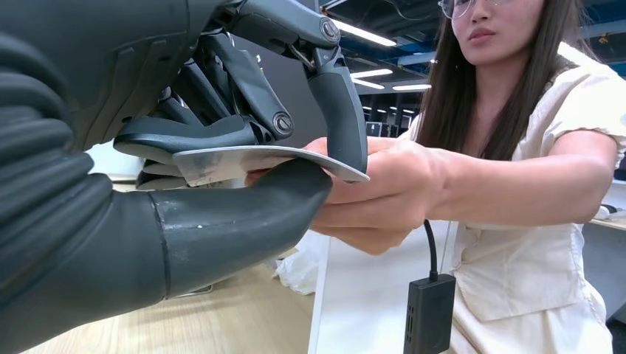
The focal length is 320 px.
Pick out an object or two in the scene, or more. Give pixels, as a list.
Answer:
- pale ID card [252, 157]

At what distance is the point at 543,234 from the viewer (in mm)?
501
